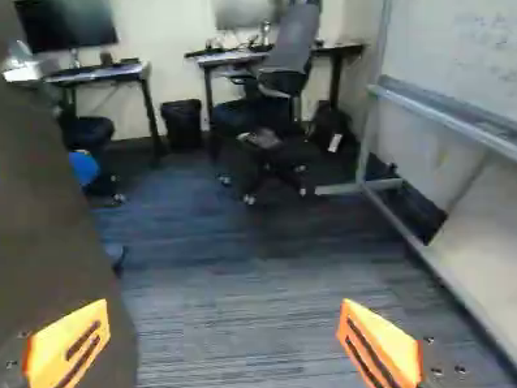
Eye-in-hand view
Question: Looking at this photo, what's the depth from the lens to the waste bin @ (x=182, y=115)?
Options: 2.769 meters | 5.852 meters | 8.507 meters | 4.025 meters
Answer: 2.769 meters

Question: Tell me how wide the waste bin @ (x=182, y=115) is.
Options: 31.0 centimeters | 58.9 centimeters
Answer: 31.0 centimeters

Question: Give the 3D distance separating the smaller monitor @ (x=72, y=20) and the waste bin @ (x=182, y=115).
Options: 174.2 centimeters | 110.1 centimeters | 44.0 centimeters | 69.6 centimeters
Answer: 110.1 centimeters

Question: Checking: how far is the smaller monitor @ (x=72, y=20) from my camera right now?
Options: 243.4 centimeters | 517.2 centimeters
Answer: 243.4 centimeters

